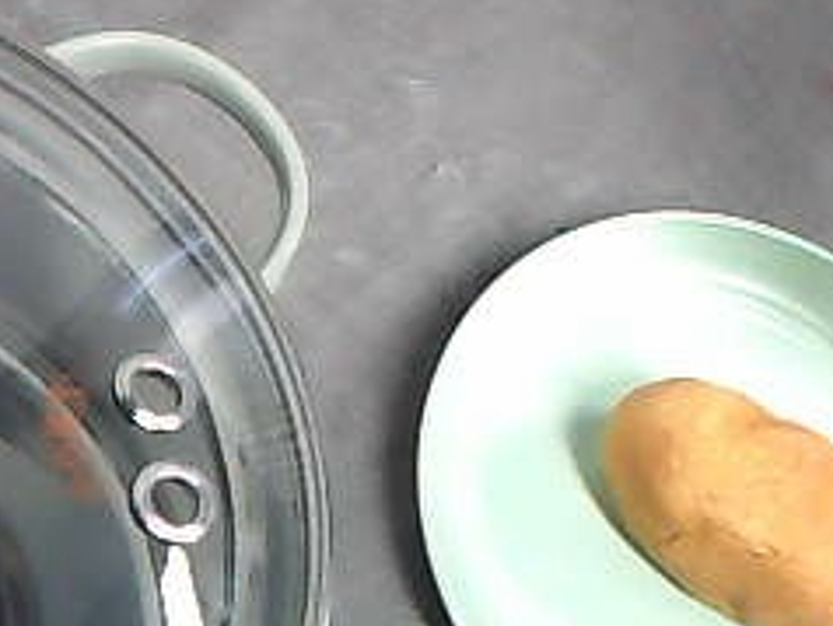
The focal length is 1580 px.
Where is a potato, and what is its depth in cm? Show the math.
Position in the image: (736, 498)
Endpoints: (692, 593), (782, 420)
Apparent span = √((782 - 692)² + (593 - 420)²) = 195 px
Physical span ≈ 6.0 cm
Distance = focal length · physical span / apparent span = 1580 · 6.0 / 195 = 48.6 cm
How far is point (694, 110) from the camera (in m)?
0.570
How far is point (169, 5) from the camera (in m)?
0.511
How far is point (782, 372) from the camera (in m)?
0.543
